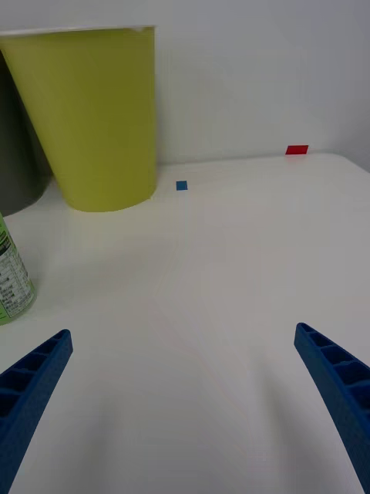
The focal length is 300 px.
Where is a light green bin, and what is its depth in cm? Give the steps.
Pixel: (92, 116)
Edge pixels: (77, 30), (85, 211)
Size in the image = √((85 - 77)² + (211 - 30)²) = 181 px
Actual size ≈ 23.0 cm
Depth = focal length × actual size / size in the image = 300 × 23.0 / 181 = 38.1 cm
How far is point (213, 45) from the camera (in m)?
0.491
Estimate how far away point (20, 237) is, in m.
0.415
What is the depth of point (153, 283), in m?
0.325
